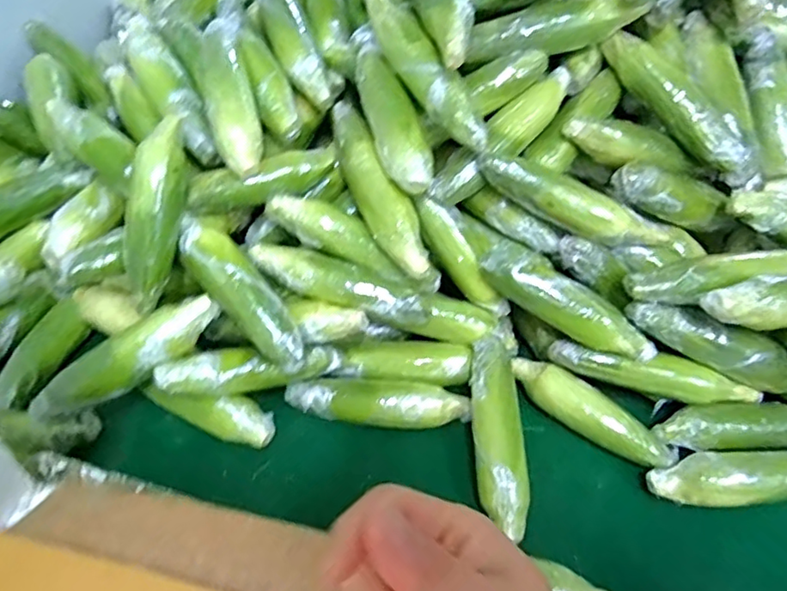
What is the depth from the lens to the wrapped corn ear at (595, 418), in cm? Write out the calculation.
Edge pixels: (512, 361), (669, 466)
Real size across the line of sight: about 22.5 cm
Size in pixels = sqrt((669 - 512)^2 + (466 - 361)^2) = 189 px
Focal length: about 590 px
Distance from the camera = focal length * real size / size in pixels = 590 * 22.5 / 189 = 70.2 cm
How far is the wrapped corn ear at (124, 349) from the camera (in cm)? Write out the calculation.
Edge pixels: (35, 418), (215, 302)
Real size across the line of sight: about 23.1 cm
Size in pixels = sqrt((215 - 35)^2 + (418 - 302)^2) = 214 px
Distance from the camera = focal length * real size / size in pixels = 590 * 23.1 / 214 = 63.7 cm
